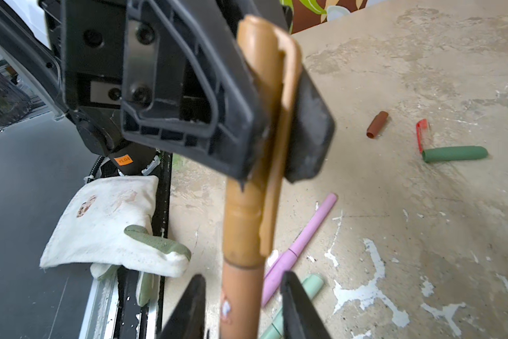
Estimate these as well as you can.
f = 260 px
### How would you describe where the slim brown pen at [265, 43] is, relative to the fingers, on all three gripper axes? Reply in plain English.
My fingers reach the slim brown pen at [265, 43] once I move 0.6 centimetres right, 7.9 centimetres up and 0.2 centimetres forward.

### Should the TCP slide left or right to align with the pale green pen at [312, 283]? Reply in plain English.
Horizontally, the pale green pen at [312, 283] is offset from the gripper to the right.

### fingertips to the pink pen at [286, 260] under 11 centimetres?
no

### how far forward along the gripper's pointing direction is the pale green pen at [312, 283] relative to the finger tips
Reply in plain English.
Only counting the approach direction, the pale green pen at [312, 283] is forward of the fingertip plane by 10.2 centimetres.

